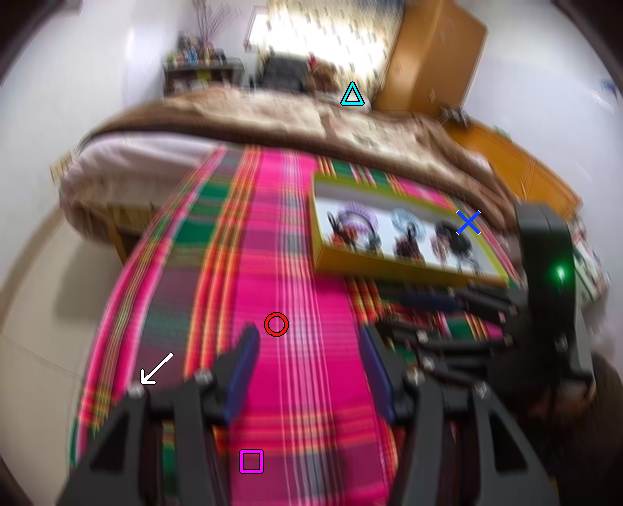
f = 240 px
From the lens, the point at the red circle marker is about 17 centimetres away.
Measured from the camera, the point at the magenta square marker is 10 centimetres away.
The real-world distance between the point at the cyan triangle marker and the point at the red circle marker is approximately 267 centimetres.
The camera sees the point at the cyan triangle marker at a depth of 201 centimetres.
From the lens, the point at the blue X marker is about 34 centimetres away.
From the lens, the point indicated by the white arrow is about 11 centimetres away.
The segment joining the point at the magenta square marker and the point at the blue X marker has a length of 43 centimetres.
